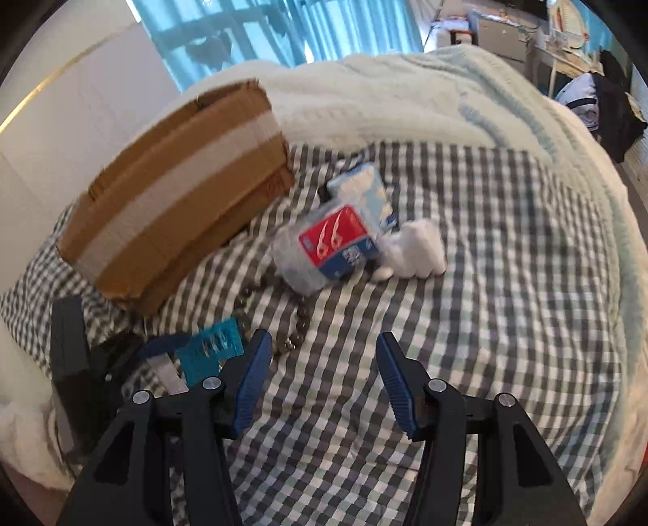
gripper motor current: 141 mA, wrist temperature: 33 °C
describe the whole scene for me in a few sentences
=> a black and white checked cloth is bunched up on a bed with pale bedding, and a brown cardboard box, a clear tub with a red and blue label, a white wad and a dark beaded bracelet are lying on it. two black jaws with blue pads reach in from the bottom. behind the bed there are light blue curtains and a cluttered corner of the room.
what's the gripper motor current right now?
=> 141 mA
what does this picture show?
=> a gripper's view of a bed with a checked cloth on it, holding a cardboard box, a clear tub, a beaded bracelet and a few other small things.
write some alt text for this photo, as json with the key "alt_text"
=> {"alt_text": "small items and a cardboard box on a black and white checked cloth on a bed, with black gripper jaws in front"}
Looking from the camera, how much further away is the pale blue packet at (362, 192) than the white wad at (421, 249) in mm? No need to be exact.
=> 49 millimeters
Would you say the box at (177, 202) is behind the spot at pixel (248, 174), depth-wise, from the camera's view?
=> no
